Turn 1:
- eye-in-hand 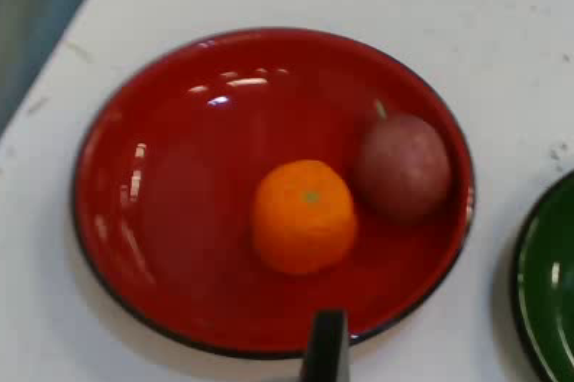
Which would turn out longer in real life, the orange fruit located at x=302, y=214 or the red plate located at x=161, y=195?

the red plate

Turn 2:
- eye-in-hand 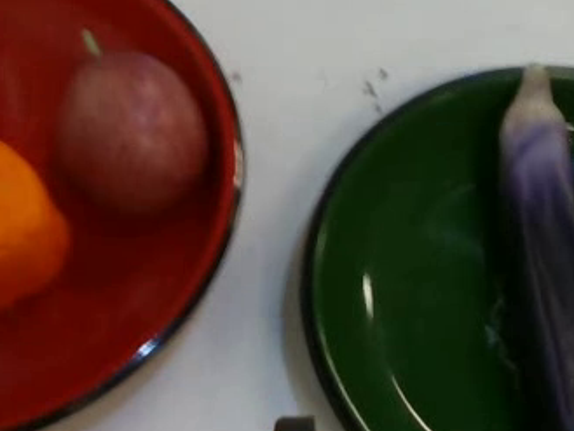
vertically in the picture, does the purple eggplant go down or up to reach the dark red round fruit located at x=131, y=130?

up

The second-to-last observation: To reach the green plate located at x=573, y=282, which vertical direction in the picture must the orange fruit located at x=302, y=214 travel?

down

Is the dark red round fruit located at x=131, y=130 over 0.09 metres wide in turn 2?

nope

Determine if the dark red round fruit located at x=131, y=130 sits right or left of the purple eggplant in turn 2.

left

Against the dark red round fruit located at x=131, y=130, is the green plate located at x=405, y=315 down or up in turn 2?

down

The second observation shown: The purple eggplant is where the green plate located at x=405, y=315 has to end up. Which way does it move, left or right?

right

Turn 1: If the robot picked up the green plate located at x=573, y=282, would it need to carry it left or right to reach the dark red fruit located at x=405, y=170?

left

